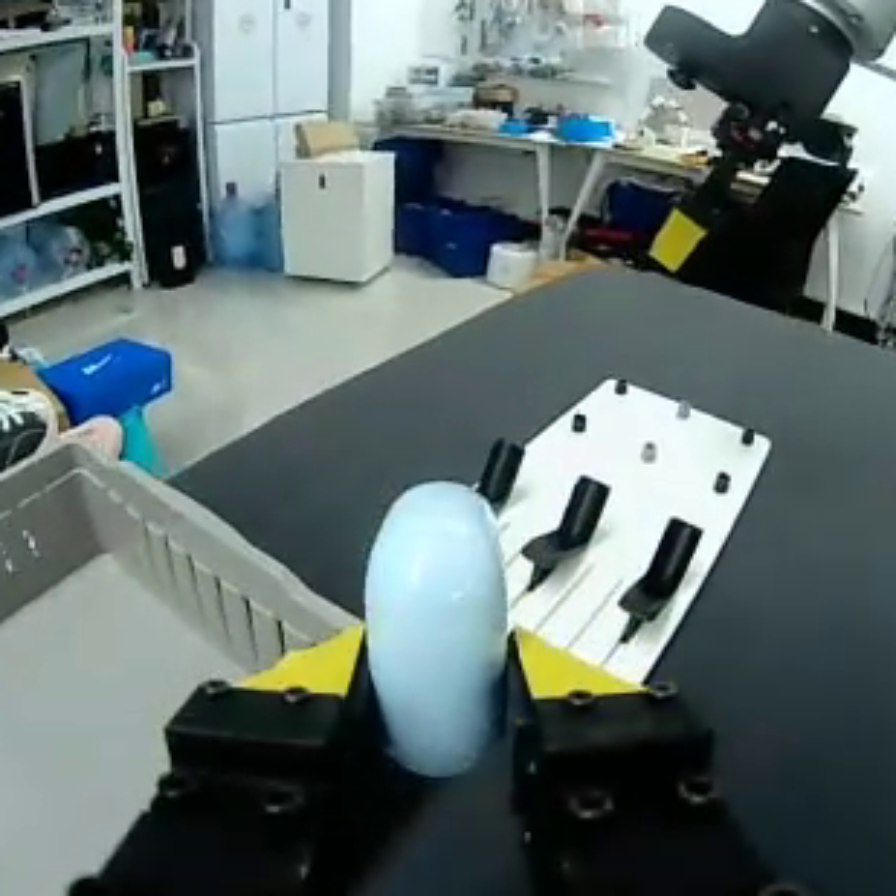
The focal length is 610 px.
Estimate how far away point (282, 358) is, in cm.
228.2
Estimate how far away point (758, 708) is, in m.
0.26
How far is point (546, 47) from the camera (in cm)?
309.2
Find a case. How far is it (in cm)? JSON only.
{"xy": [436, 613], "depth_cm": 9.2}
